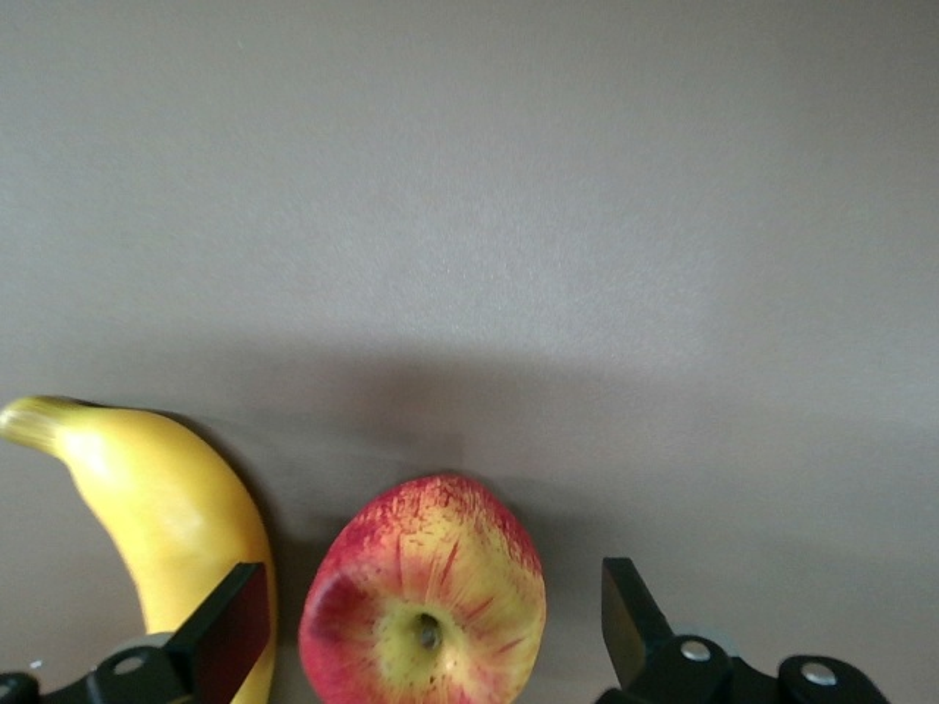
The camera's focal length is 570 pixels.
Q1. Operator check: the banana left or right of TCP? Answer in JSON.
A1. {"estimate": "left"}

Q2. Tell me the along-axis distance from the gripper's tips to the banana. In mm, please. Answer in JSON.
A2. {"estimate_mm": 10}

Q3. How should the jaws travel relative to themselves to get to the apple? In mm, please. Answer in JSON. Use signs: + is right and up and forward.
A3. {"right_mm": -3, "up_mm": -5, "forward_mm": -12}

